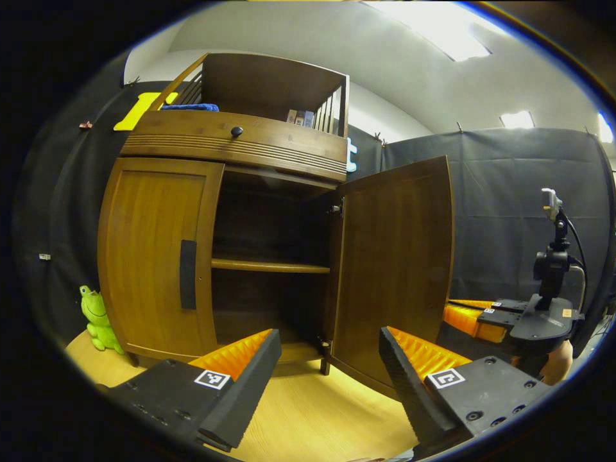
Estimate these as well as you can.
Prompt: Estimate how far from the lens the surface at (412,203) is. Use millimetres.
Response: About 305 mm

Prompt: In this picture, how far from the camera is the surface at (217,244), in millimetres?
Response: About 784 mm

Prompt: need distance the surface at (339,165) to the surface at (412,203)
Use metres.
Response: About 0.253 m

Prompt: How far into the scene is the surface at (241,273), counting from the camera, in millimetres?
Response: About 810 mm

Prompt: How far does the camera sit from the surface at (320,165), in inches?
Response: About 18.8 in

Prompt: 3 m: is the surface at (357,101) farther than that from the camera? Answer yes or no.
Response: No

